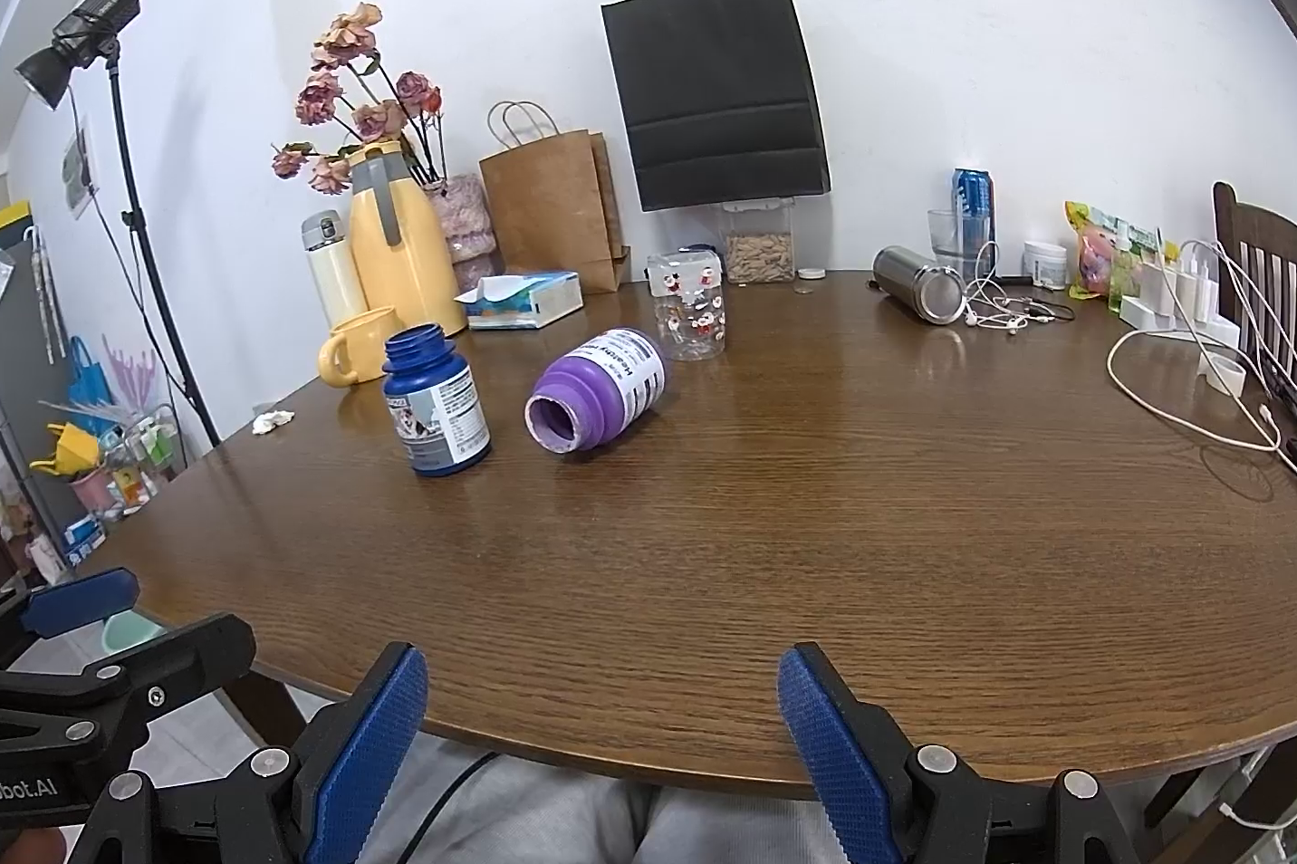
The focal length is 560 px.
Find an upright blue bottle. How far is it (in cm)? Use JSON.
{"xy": [436, 404], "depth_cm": 35.6}
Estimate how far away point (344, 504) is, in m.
0.380
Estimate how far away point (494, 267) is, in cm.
88.5
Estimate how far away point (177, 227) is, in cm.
108.8
